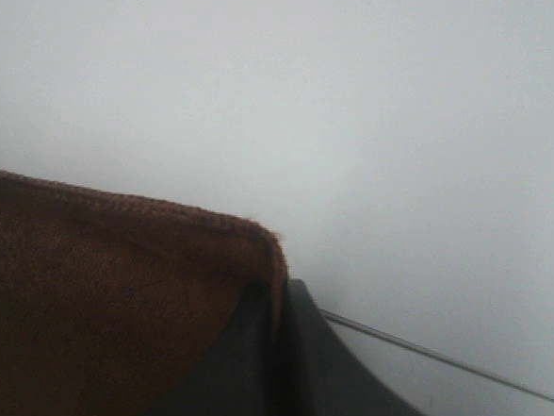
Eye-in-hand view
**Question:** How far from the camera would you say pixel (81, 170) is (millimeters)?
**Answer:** Roughly 243 mm

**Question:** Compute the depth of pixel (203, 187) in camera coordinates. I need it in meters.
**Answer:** Roughly 0.243 m

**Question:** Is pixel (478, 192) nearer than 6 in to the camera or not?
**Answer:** No

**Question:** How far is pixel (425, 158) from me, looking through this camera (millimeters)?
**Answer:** Roughly 260 mm

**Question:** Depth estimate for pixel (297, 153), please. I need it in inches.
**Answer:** Roughly 10.1 in

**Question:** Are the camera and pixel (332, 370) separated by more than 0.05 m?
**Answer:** Yes

